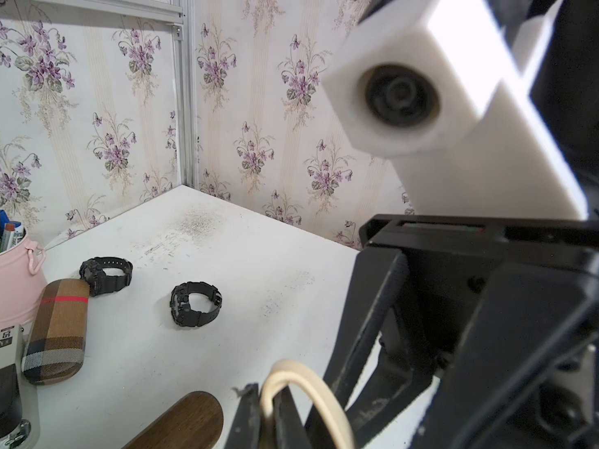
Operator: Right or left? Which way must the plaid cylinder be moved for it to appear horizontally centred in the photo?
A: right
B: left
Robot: A
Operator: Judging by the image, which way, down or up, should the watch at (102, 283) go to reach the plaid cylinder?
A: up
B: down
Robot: B
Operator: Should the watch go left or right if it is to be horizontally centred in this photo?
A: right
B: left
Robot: A
